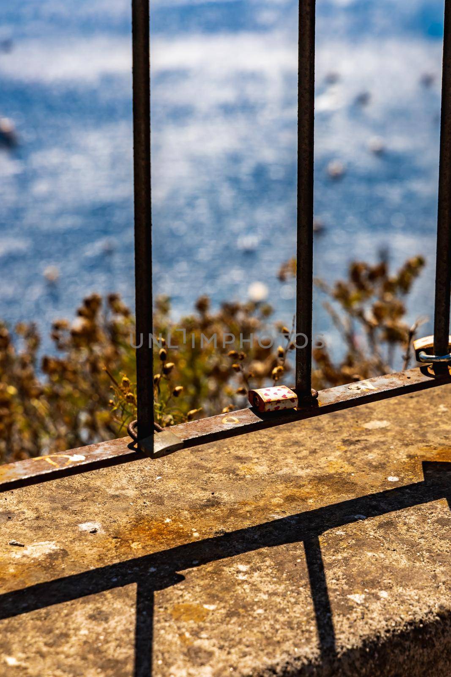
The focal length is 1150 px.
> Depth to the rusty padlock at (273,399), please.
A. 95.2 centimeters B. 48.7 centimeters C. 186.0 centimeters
A
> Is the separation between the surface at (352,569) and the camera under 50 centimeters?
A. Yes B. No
B
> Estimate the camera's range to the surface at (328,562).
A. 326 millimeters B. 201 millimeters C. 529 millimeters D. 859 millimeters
D
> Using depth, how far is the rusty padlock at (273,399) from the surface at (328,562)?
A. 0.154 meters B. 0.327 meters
A
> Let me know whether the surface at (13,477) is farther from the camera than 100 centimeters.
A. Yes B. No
B
